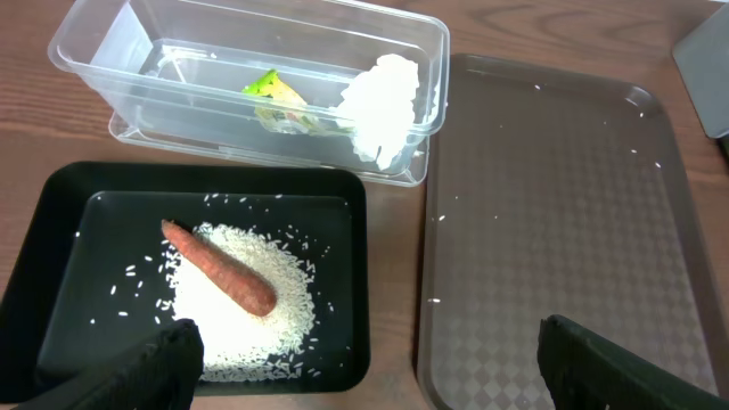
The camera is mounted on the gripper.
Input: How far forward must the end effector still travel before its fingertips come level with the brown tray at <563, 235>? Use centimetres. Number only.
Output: 26.1
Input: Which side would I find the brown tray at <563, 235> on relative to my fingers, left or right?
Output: right
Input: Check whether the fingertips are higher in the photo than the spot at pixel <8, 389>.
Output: yes
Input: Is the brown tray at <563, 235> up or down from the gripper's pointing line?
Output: down
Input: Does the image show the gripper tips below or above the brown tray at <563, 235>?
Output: below
